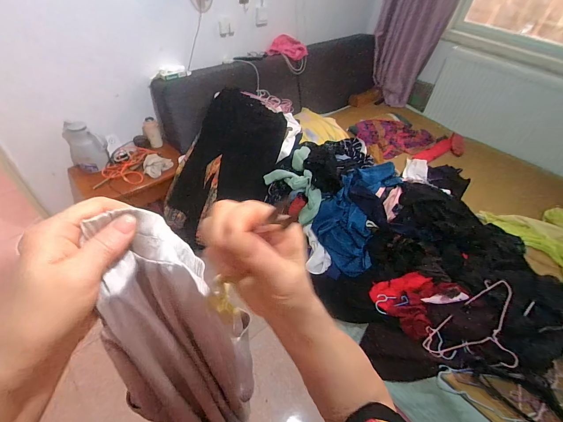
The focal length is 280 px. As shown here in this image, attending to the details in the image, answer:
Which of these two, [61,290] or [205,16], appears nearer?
[61,290]

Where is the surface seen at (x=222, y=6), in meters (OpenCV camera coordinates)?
(-0.339, -1.176, 1.627)

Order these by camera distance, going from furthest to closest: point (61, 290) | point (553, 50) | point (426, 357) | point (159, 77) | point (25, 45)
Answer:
point (553, 50) > point (159, 77) > point (25, 45) > point (426, 357) > point (61, 290)

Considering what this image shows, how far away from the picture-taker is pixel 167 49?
1.578m

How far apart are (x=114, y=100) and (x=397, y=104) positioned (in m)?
2.105

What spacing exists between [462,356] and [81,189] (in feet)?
6.534

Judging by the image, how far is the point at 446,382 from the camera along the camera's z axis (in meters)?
1.023

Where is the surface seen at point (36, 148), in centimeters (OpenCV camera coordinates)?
(-126.4, -32.0, 146.2)

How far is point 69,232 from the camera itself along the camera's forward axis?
0.205m

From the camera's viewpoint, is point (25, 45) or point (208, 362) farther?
point (25, 45)

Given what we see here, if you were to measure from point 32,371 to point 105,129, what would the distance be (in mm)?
1728

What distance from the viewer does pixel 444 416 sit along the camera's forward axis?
3.642 ft

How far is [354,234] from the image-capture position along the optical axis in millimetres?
1315

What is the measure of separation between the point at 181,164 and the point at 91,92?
580mm

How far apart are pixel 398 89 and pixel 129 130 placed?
6.871 ft

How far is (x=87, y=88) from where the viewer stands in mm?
1483

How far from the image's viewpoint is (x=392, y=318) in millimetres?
1163

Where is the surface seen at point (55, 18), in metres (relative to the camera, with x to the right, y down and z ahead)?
(-1.019, -0.869, 1.279)

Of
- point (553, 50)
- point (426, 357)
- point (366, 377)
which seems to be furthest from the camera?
point (553, 50)

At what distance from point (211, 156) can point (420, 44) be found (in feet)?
6.038

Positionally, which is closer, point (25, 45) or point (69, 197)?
point (25, 45)

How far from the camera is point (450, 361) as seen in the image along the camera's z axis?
1088 mm

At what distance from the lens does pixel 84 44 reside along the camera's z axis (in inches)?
54.68
